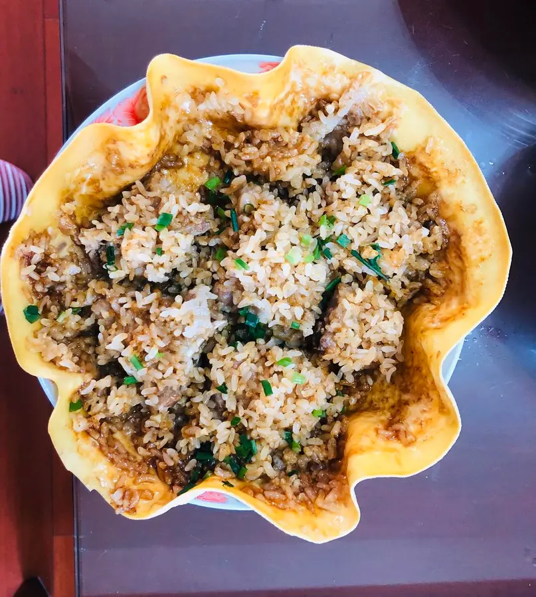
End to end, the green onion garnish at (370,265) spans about 0.025 meters.
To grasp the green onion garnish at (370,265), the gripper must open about 0.007 meters.
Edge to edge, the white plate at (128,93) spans 0.249 meters.
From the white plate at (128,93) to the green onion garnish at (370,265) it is 0.162 meters.
